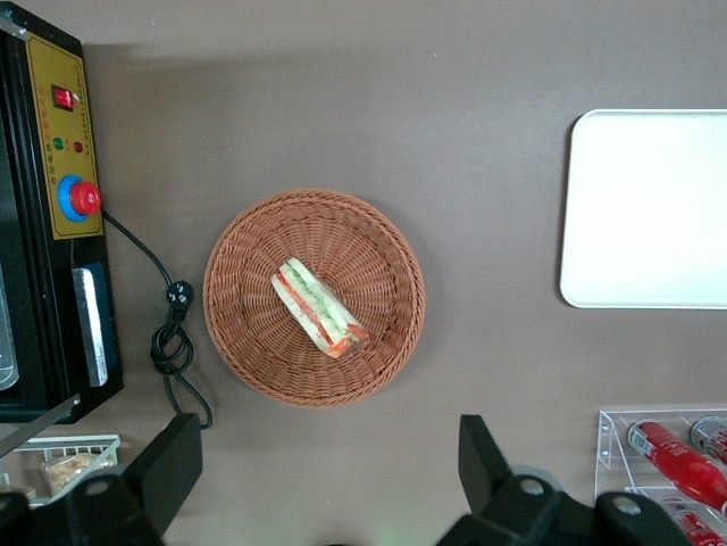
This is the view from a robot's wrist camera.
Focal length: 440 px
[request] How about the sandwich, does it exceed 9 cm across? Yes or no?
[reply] no
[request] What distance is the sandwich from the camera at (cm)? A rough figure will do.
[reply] about 54 cm
